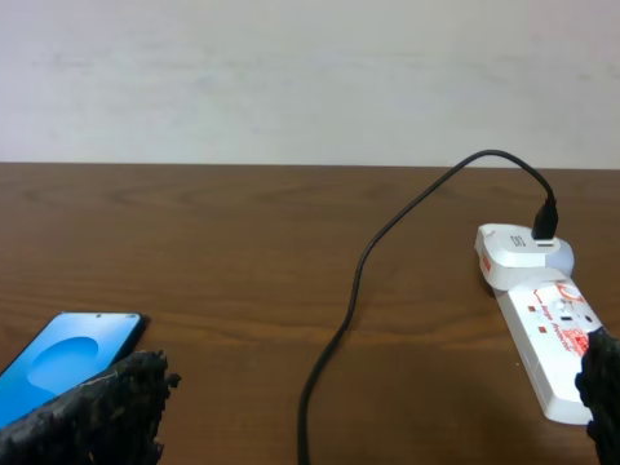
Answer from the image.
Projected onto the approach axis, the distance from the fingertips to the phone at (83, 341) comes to 17.5 cm.
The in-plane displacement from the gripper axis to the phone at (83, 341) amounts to 20.8 cm left and 13.4 cm down.
